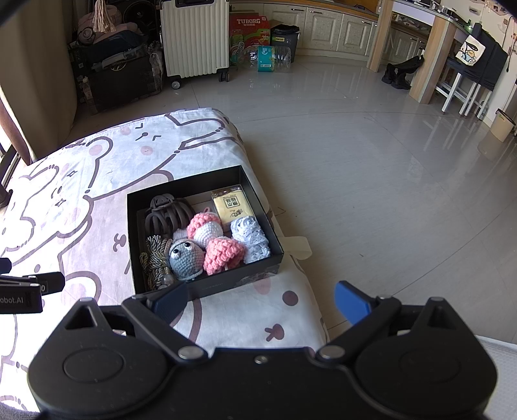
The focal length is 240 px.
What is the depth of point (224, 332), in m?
0.307
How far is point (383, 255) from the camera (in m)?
0.591
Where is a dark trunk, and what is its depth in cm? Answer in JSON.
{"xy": [119, 74], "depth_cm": 87.1}
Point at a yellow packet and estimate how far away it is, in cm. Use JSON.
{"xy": [232, 207], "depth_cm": 39.5}
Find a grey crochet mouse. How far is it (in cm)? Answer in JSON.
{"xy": [185, 256], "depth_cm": 31.3}
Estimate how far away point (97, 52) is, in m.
0.774
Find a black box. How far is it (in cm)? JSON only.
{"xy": [207, 286], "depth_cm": 30.1}
